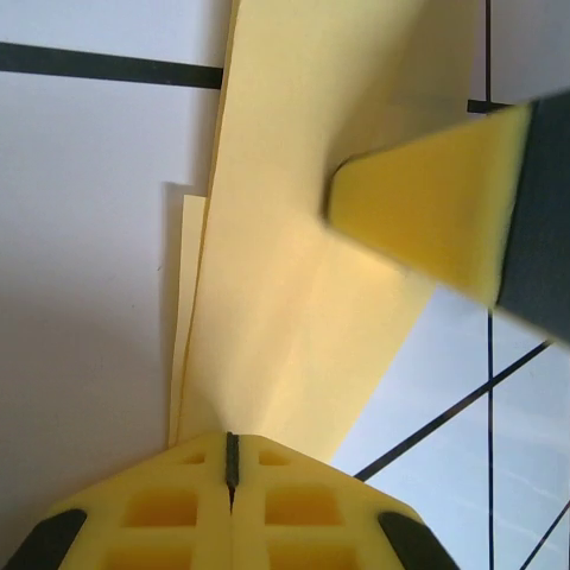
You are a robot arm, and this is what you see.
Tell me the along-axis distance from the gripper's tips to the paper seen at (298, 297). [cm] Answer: 2.5 cm
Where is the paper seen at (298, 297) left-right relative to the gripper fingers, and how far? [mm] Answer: right by 15 mm
